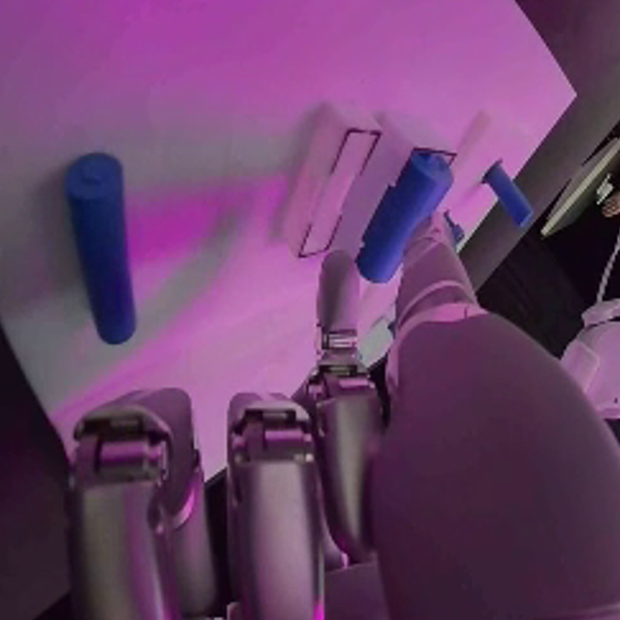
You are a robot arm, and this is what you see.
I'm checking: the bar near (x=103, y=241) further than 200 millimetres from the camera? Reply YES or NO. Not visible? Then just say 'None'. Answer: NO
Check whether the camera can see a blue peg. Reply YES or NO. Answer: YES
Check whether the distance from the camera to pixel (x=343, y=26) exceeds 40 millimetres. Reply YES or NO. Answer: YES
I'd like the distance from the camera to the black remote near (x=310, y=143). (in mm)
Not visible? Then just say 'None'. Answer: None
